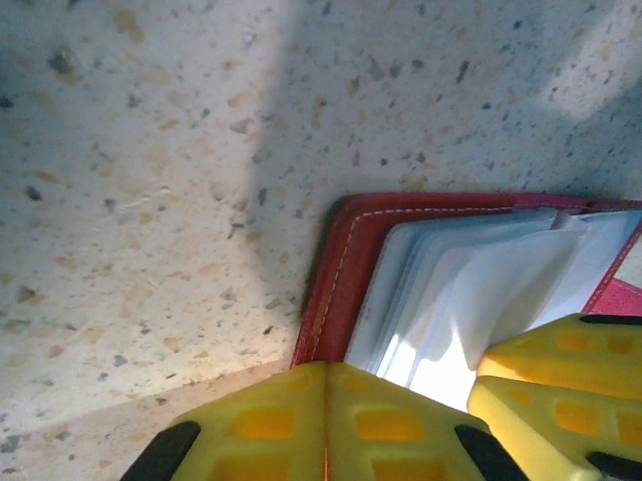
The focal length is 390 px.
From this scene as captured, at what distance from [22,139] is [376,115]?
0.05 metres

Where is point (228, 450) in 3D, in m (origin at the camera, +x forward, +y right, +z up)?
(0.057, -0.014, -0.031)

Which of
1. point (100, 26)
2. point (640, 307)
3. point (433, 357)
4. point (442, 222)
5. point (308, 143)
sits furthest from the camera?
point (640, 307)

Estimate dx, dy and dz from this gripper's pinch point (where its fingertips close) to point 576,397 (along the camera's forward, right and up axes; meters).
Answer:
(0.010, 0.067, -0.008)

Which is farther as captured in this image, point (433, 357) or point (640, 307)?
point (640, 307)

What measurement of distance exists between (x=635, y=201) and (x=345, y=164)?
144mm

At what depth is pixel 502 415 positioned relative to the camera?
10.9 cm

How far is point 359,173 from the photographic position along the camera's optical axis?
74 mm

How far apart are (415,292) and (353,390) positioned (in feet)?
0.10

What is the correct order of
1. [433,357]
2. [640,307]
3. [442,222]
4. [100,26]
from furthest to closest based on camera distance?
[640,307] > [433,357] > [442,222] > [100,26]

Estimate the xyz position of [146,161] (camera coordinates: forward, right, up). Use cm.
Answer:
(5.3, -2.4, 1.1)

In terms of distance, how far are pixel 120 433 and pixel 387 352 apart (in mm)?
62

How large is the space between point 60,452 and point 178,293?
38 millimetres

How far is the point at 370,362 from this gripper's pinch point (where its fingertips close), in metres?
0.01

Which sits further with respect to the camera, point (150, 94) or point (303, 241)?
point (303, 241)

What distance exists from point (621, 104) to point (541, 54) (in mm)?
51

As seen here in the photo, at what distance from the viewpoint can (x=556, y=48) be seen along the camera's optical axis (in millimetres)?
86

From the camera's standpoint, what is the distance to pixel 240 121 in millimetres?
57

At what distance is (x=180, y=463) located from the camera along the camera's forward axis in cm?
5.4

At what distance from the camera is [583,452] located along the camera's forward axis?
0.293 feet

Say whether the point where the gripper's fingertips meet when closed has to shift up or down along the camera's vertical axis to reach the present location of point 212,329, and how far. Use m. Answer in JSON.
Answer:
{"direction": "up", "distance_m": 0.017}

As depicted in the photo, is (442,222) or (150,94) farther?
(442,222)

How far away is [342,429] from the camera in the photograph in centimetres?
6.2

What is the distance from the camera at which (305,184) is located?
6.9 centimetres

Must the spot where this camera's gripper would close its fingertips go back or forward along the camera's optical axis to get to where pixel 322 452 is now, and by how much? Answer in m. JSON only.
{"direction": "back", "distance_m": 0.035}

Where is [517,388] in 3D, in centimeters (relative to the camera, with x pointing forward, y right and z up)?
(11.2, 5.7, -4.3)

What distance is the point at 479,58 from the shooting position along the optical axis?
76 millimetres
